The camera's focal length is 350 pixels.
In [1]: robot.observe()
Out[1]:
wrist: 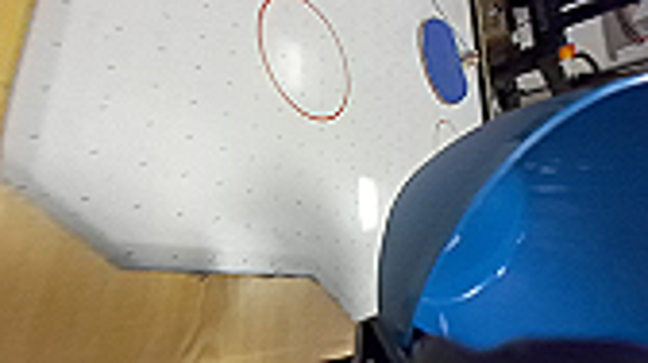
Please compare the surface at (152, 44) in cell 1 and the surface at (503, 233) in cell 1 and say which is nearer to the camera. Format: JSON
{"answer": "surface at (503, 233) in cell 1"}
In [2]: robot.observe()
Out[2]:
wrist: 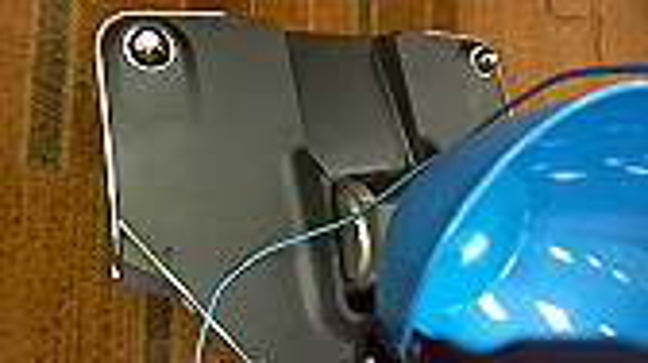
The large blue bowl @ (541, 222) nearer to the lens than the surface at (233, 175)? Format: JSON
{"answer": true}
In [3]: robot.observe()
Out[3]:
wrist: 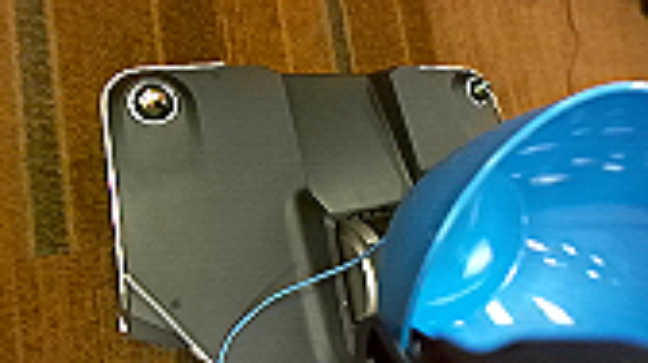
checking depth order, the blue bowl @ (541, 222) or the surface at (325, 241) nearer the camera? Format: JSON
{"answer": "blue bowl @ (541, 222)"}
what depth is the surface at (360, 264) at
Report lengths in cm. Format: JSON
{"answer_cm": 37.1}
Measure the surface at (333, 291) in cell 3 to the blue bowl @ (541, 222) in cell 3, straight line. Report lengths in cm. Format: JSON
{"answer_cm": 27.7}
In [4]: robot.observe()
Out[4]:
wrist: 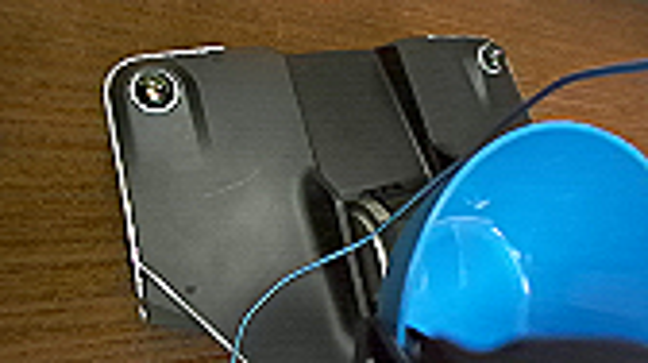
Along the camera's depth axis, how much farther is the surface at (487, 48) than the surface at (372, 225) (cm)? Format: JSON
{"answer_cm": 24.4}
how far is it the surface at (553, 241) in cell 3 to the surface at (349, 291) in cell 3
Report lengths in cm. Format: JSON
{"answer_cm": 24.9}
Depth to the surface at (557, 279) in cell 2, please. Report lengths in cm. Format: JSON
{"answer_cm": 17.7}
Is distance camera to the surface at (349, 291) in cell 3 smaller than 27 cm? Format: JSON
{"answer": false}
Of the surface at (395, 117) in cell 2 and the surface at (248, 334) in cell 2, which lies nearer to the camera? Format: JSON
{"answer": "surface at (248, 334) in cell 2"}
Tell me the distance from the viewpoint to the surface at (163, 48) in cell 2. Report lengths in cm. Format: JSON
{"answer_cm": 40.2}
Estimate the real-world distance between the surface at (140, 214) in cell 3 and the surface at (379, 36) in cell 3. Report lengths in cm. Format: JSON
{"answer_cm": 78.6}
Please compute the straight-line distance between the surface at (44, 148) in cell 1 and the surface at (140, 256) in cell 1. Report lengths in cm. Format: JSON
{"answer_cm": 6.7}
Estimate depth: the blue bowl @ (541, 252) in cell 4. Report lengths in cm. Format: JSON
{"answer_cm": 19.9}
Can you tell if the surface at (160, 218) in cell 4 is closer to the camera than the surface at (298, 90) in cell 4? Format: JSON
{"answer": true}
